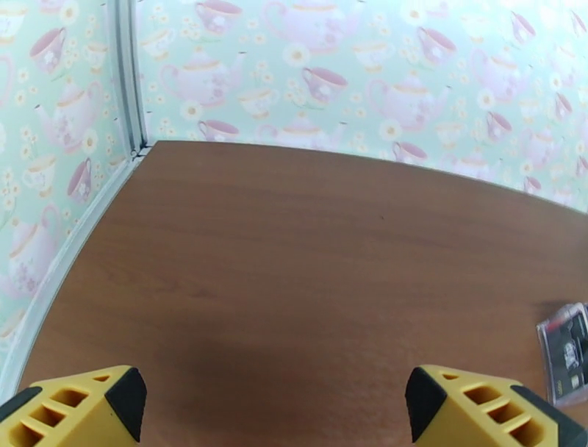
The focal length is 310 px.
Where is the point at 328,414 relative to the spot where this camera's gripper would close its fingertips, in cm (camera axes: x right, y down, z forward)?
(3.1, 8.1, 9.9)

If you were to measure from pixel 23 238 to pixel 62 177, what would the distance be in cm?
9.9

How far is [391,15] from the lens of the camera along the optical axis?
1.039 ft

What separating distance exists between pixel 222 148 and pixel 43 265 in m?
0.29

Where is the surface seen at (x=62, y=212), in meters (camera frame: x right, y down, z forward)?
(-0.273, -0.023, 0.309)

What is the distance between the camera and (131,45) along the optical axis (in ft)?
1.17

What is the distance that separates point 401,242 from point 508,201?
10.66 inches

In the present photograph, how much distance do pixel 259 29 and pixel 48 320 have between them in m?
0.43

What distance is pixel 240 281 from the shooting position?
26.9cm

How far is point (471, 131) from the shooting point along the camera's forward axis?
41.4 cm

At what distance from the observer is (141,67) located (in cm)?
38.8

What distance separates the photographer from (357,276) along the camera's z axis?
0.920 ft

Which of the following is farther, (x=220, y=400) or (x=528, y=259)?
(x=528, y=259)

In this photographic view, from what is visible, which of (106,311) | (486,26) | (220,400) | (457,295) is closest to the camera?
(220,400)

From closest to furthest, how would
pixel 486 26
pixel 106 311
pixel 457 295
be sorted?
pixel 106 311
pixel 457 295
pixel 486 26

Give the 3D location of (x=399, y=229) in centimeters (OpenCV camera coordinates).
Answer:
(13.2, -0.3, 33.2)

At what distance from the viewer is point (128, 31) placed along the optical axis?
339mm

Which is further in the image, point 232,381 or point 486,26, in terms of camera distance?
point 486,26

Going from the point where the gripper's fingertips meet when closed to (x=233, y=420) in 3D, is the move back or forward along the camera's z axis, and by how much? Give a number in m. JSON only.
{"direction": "forward", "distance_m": 0.091}

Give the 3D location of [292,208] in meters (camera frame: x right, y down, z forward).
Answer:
(0.012, -0.025, 0.345)

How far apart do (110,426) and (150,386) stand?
146mm

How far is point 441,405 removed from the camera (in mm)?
65

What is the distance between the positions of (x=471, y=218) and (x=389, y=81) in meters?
0.22

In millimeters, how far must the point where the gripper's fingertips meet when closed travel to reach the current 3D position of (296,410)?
126

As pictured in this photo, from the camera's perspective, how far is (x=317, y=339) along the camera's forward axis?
0.766 feet

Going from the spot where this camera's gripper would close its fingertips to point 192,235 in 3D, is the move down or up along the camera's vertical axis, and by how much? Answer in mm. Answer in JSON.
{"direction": "up", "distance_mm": 44}

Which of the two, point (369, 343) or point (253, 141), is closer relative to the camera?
point (369, 343)
